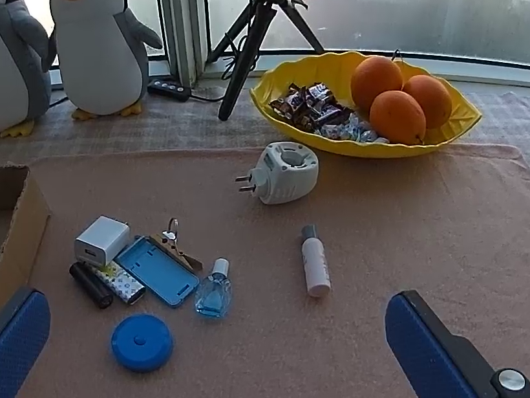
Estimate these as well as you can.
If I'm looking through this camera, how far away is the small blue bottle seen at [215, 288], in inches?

13.0 in or so.

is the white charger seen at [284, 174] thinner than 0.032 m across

no

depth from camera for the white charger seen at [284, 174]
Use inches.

14.9 in or so.

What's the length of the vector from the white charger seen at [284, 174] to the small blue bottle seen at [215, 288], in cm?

Approximately 12.6 cm.

